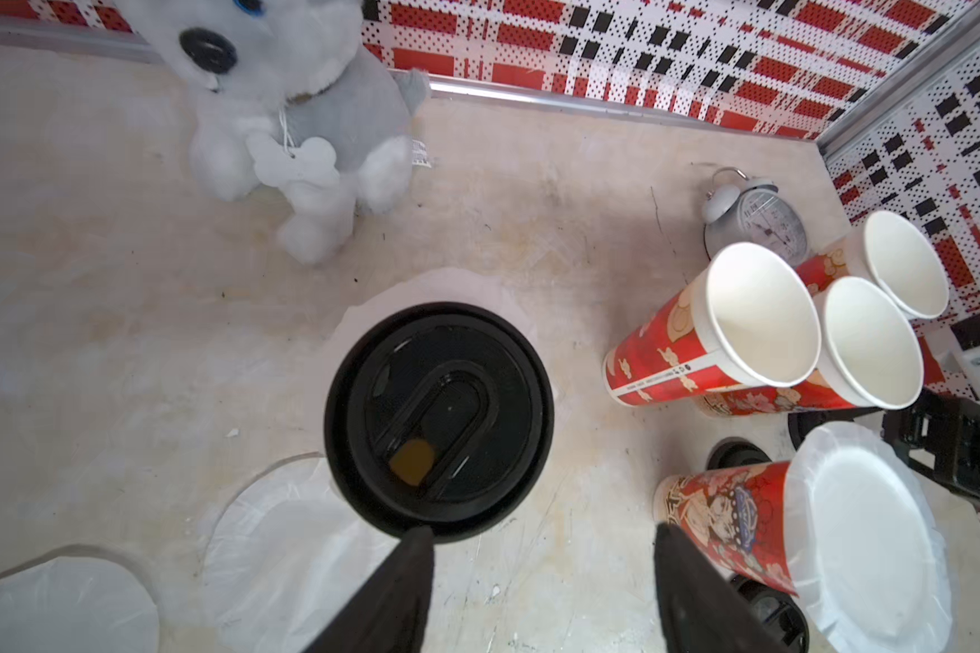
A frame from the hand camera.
where's the plush husky from the tool tip, lateral vertical and depth
In cm, please. Answer: 16.0 left / 9.4 up / 20.9 forward
Distance from the end of the fingers to the seated lid, please. In cm, please. Leave out the unit. Answer: 6.4
